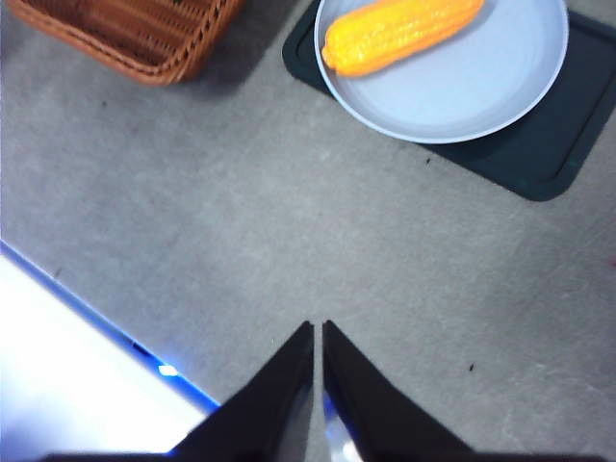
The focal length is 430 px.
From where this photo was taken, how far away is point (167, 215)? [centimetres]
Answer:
38.1 centimetres
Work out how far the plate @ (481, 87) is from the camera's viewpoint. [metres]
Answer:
0.362 metres
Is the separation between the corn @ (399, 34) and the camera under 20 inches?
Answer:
Yes
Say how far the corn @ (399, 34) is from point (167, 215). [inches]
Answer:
9.6 inches
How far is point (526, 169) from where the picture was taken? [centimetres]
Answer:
34.9 centimetres
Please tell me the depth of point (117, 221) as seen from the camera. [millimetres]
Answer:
385 millimetres
